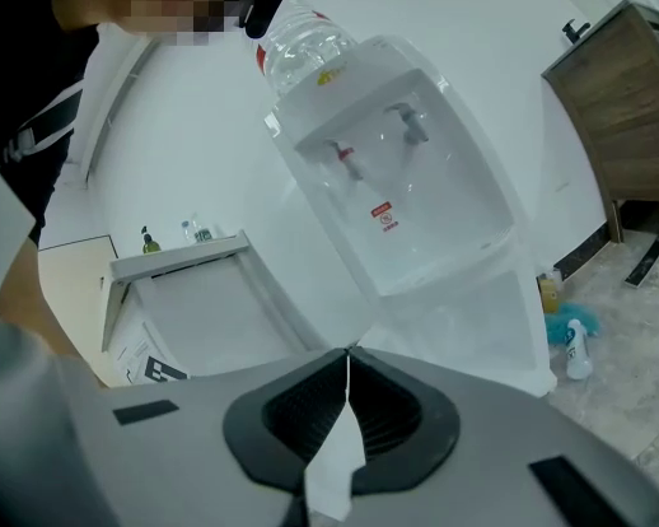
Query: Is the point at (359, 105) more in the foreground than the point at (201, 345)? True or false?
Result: True
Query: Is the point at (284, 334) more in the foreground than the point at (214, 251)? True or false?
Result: False
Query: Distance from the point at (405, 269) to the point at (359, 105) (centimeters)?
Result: 28.2 cm
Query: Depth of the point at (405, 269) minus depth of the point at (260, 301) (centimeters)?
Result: -46.5 cm
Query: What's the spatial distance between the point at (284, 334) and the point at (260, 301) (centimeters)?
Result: 17.9 cm
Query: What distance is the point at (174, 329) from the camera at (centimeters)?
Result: 45.8 cm
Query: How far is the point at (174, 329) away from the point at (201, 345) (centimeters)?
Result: 9.3 cm
